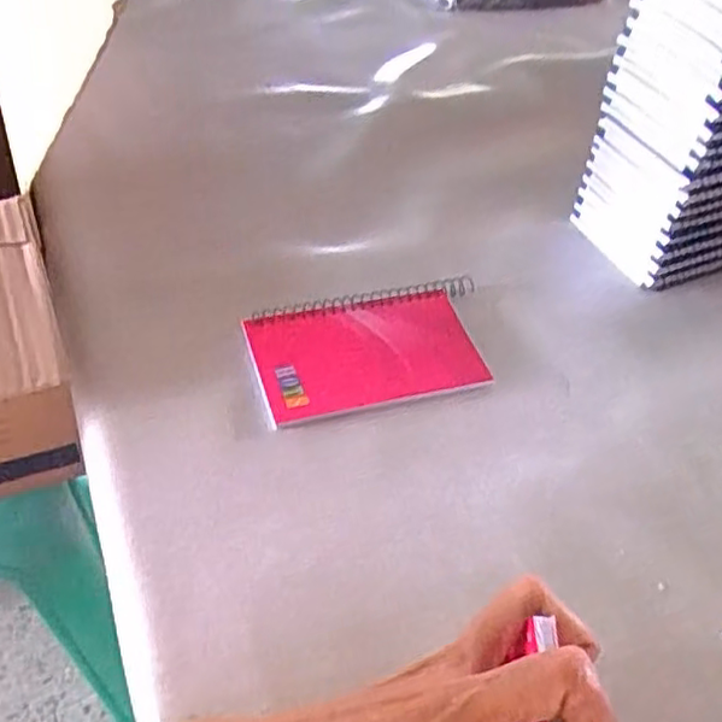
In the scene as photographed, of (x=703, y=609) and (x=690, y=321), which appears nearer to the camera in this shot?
(x=703, y=609)

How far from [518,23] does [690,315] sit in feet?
1.23

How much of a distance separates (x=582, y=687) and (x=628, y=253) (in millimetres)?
397

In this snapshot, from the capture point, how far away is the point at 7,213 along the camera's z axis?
0.44m

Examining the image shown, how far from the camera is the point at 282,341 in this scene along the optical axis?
44.0 centimetres

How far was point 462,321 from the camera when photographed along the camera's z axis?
0.47 m

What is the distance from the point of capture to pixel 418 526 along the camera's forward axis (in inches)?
14.77

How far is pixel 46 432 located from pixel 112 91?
282 millimetres

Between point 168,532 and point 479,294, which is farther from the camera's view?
point 479,294

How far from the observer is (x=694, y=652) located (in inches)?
13.48

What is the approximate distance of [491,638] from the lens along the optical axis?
267mm

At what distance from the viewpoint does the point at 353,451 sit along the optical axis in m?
0.40

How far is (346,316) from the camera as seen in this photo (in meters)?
0.46

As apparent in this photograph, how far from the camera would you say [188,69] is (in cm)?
64.1

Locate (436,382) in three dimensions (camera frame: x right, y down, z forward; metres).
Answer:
(0.044, 0.012, 0.434)

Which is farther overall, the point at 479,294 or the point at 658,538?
the point at 479,294

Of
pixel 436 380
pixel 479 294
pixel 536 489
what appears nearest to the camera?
pixel 536 489

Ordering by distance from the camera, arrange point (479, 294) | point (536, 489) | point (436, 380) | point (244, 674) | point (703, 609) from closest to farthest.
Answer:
point (244, 674) < point (703, 609) < point (536, 489) < point (436, 380) < point (479, 294)

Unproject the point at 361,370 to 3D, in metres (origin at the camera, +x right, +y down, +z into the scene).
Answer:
(0.000, 0.005, 0.433)

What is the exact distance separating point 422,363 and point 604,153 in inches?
7.91

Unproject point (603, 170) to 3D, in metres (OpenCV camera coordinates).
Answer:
(0.167, -0.131, 0.517)

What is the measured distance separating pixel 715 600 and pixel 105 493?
30.9cm

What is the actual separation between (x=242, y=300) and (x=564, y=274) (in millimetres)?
217
